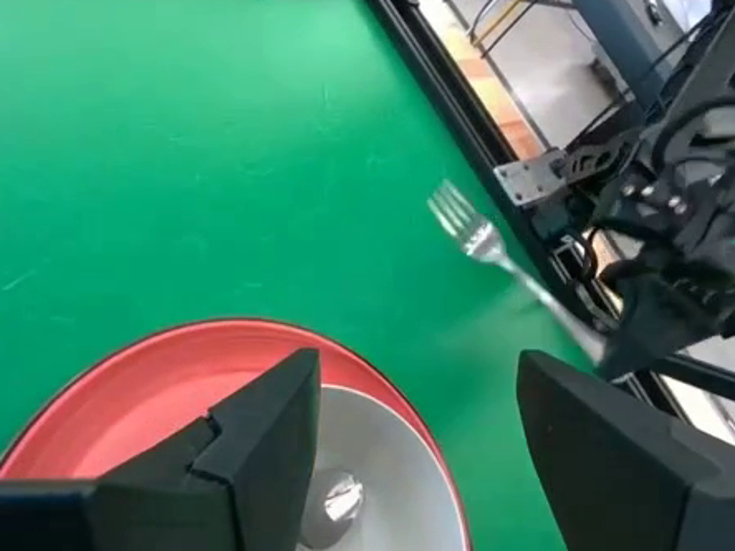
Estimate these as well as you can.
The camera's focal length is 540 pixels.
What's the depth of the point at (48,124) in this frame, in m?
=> 0.338
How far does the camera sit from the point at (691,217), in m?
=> 0.358
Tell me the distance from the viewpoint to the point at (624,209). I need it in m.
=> 0.369
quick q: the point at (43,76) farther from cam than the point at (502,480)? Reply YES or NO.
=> NO
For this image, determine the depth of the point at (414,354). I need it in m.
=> 0.430
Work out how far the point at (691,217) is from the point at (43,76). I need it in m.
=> 0.440
